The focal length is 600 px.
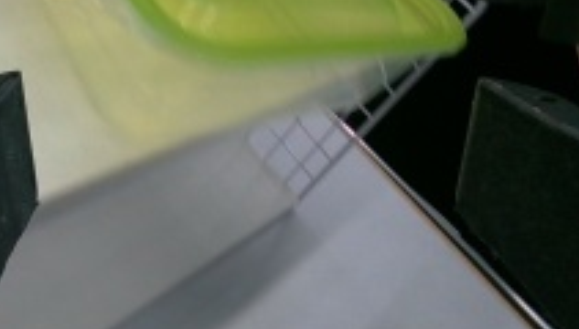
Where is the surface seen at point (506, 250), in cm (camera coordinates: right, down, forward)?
(3.3, 1.3, 10.0)

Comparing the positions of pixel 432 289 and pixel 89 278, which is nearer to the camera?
pixel 89 278

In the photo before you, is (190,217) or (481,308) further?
(481,308)

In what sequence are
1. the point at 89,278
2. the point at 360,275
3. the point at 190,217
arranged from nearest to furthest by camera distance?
the point at 89,278, the point at 190,217, the point at 360,275

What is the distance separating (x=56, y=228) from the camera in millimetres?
356

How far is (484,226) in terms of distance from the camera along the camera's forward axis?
10.4 cm

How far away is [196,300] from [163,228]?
0.171 ft

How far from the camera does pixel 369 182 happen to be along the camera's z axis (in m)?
0.596

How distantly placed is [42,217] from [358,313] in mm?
252

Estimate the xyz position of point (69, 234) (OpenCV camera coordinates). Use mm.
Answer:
(-137, 44, 360)

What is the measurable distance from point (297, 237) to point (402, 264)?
0.111m

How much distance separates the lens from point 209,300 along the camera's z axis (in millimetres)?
404

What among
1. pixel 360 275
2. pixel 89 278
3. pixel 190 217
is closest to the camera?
pixel 89 278

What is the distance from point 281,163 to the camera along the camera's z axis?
1.746ft

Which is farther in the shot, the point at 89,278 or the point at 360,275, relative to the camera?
the point at 360,275

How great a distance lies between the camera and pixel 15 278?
32.4 cm

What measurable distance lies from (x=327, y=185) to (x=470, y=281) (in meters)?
0.164

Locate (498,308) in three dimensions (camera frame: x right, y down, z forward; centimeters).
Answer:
(19.0, 13.2, 59.1)

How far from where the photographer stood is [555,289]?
0.090 m

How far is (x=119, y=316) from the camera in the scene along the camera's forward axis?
1.147 ft

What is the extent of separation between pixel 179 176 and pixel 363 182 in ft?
0.704

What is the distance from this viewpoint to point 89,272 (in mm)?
352
